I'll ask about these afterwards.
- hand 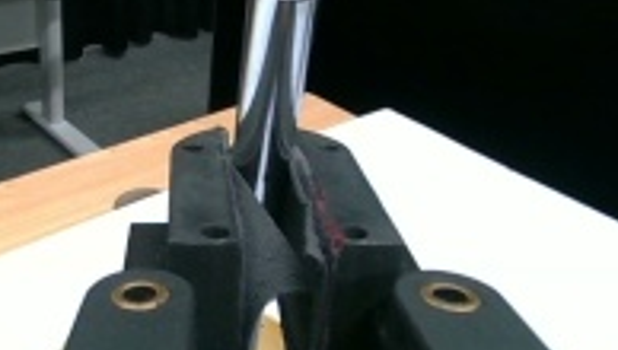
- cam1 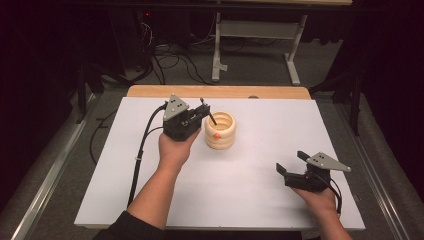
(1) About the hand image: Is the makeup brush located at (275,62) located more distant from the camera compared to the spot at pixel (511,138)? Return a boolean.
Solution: false
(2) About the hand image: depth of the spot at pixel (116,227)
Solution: 16.6 inches
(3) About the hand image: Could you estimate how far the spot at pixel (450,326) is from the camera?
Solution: 2.8 inches
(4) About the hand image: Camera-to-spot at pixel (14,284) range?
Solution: 14.4 inches
